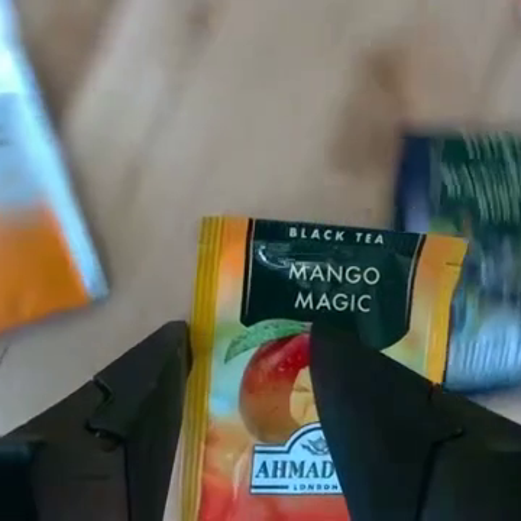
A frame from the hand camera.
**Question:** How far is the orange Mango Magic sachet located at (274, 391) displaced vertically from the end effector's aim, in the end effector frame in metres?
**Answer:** 0.005m down

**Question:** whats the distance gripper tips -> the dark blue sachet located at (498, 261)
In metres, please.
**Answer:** 0.058m

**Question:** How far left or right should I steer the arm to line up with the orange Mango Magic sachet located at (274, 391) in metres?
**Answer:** 0.004m to the right

